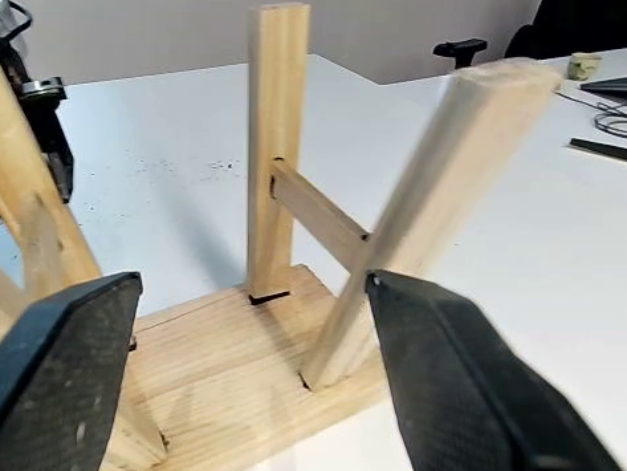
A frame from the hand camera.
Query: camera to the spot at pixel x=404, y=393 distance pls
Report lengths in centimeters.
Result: Somewhere near 8.1 cm.
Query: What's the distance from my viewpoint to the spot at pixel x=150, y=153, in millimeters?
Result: Roughly 582 mm.
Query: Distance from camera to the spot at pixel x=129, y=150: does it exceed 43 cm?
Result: yep
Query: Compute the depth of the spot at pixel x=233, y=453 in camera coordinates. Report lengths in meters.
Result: About 0.234 m from the camera.
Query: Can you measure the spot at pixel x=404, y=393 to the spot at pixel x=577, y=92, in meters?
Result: I'd say 0.929 m.
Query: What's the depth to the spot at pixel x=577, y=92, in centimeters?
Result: That's 82.6 cm.
